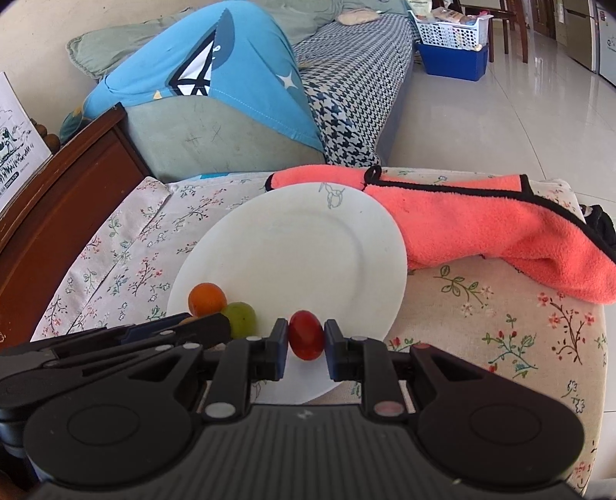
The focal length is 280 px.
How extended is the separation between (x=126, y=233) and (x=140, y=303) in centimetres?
16.4

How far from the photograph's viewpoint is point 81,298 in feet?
1.048

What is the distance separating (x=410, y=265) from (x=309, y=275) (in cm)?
7.8

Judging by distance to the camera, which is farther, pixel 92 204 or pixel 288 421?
pixel 92 204

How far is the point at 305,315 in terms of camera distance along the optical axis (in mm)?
143

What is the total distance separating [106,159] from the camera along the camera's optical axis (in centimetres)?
37.8

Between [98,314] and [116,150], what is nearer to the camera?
[98,314]

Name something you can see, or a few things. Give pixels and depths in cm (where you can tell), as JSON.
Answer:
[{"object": "red fruit", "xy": [306, 335], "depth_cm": 13.6}, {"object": "orange fruit", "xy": [207, 298], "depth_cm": 20.9}, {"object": "wooden cabinet", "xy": [46, 208]}]

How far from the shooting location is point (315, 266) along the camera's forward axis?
0.743ft

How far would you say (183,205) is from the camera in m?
0.394

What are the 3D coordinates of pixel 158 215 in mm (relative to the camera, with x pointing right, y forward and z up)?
(-227, 407, 69)

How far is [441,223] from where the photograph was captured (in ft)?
0.607

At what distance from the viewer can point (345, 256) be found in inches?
8.62

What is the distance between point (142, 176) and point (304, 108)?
32.7 centimetres

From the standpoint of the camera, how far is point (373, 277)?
7.54 inches

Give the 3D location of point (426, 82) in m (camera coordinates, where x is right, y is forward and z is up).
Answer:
(0.668, 1.247, 0.961)

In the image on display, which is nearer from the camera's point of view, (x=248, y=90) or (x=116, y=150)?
(x=248, y=90)

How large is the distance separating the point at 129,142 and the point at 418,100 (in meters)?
1.217
